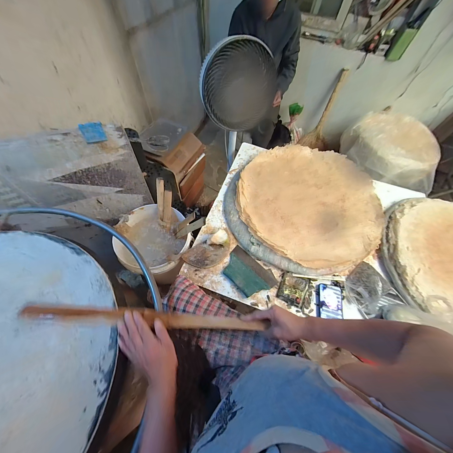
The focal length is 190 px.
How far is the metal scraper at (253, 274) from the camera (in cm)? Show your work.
Edge pixels: (232, 251), (276, 285)
True span ≈ 20.1 cm
Span in pixels = √((276 - 232)² + (285 - 251)²) = 56 px
Distance = focal length · true span / span in pixels = 190 · 20.1 / 56 = 68.2 cm
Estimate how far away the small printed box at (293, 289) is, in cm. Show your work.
Edge pixels: (277, 291), (310, 301)
True span ≈ 12.3 cm
Span in pixels = √((310 - 277)² + (301 - 291)²) = 34 px
Distance = focal length · true span / span in pixels = 190 · 12.3 / 34 = 68.7 cm
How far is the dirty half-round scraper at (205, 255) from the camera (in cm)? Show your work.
Edge pixels: (184, 252), (226, 257)
True span ≈ 15.5 cm
Span in pixels = √((226 - 184)² + (257 - 252)²) = 42 px
Distance = focal length · true span / span in pixels = 190 · 15.5 / 42 = 70.1 cm
